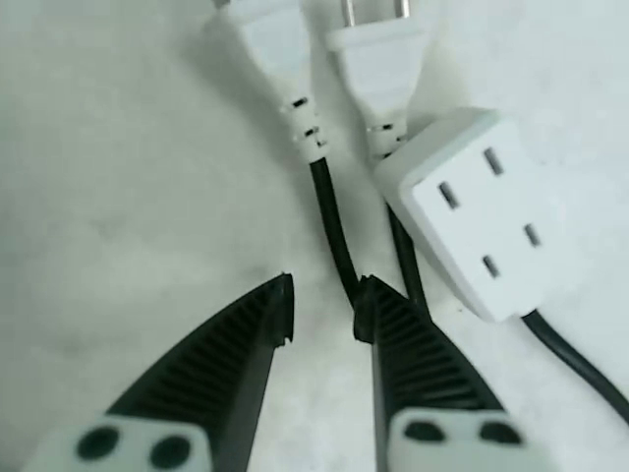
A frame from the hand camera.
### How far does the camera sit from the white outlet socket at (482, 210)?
Depth: 10.0 cm.

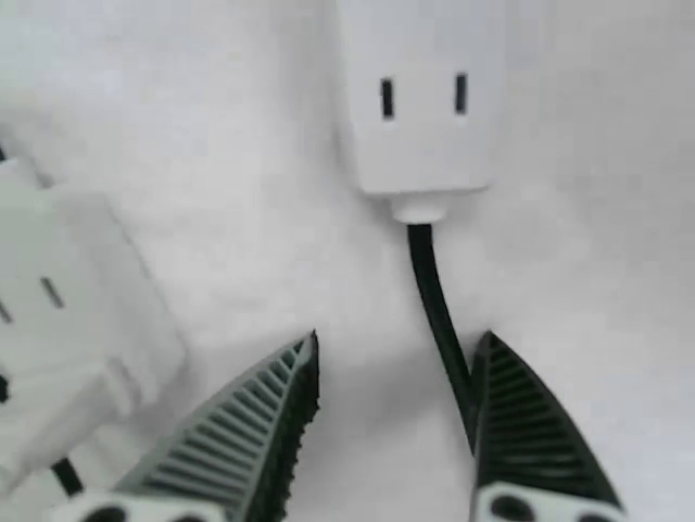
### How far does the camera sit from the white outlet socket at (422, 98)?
Depth: 10.0 cm.

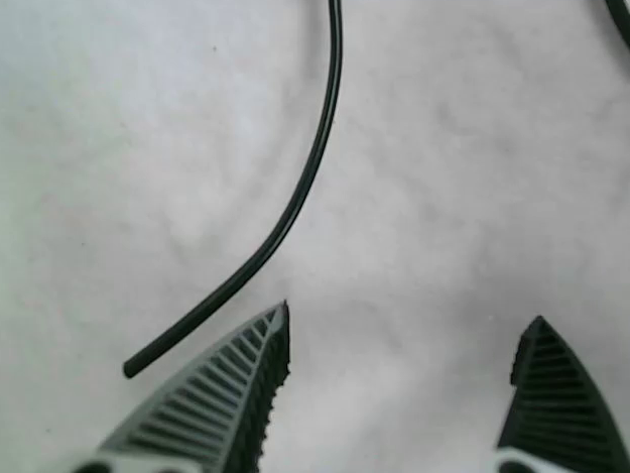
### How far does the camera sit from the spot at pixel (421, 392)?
Depth: 14.9 cm.

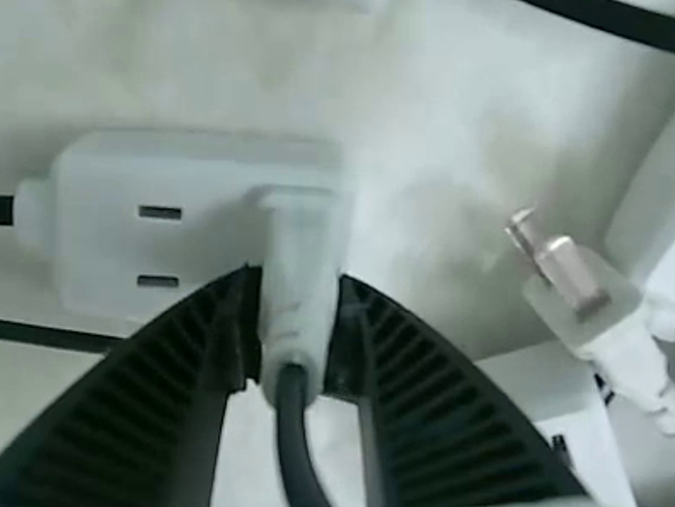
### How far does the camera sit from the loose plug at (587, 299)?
Depth: 11.4 cm.

